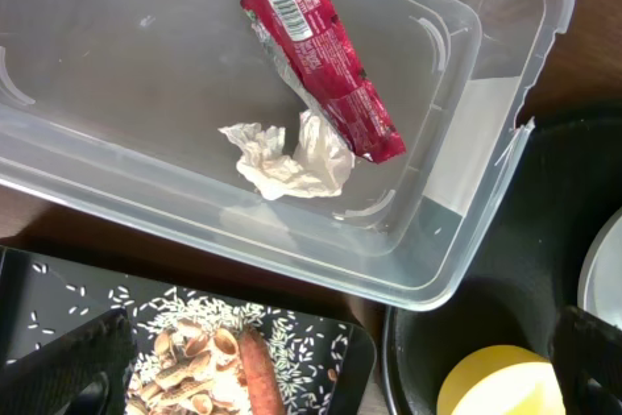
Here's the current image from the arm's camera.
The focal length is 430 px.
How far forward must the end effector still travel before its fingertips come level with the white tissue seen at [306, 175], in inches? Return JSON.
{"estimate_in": 6.9}
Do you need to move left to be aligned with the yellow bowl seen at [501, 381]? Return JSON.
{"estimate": false}
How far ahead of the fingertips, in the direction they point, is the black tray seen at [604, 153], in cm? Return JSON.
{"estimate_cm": 23.9}
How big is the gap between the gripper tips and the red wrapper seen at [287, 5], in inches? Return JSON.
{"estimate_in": 9.0}
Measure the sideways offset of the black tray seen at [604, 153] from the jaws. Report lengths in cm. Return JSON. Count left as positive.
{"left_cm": -20.3}
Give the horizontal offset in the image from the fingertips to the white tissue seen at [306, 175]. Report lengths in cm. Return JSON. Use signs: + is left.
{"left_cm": 2.5}
